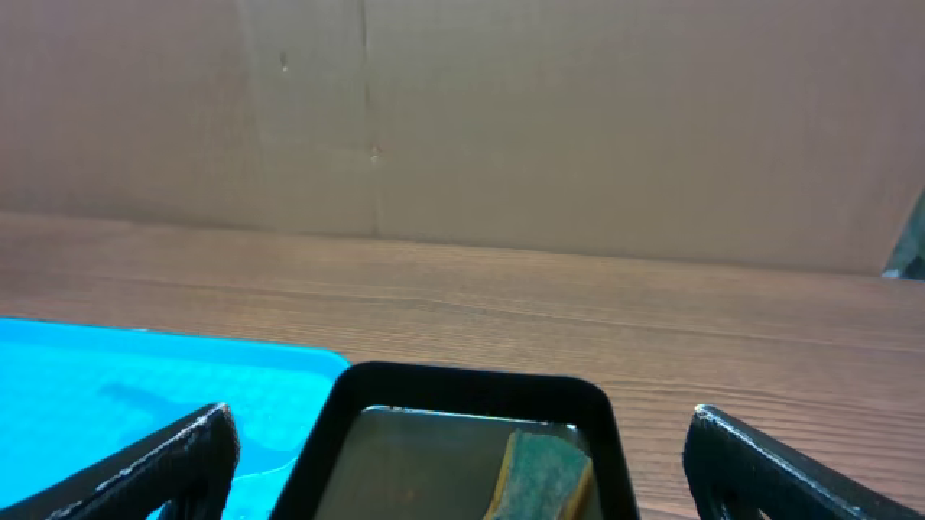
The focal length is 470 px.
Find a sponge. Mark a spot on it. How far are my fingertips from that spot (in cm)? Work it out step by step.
Where the fingertips would meet: pixel (457, 430), depth: about 9.5 cm
Sponge: pixel (547, 470), depth: about 26.9 cm
Forward = object depth - fingertip depth = 26.9 - 9.5 = 17.4 cm
Right of the fingertips: about 5.1 cm
Down from the fingertips: about 8.7 cm
Straight-line distance = sqrt(forward^2 + right^2 + down^2) = sqrt(17.4^2 + 5.1^2 + 8.7^2) = 20.1 cm
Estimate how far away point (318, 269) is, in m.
0.563
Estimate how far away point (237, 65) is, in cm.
56.9
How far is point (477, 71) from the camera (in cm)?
54.1
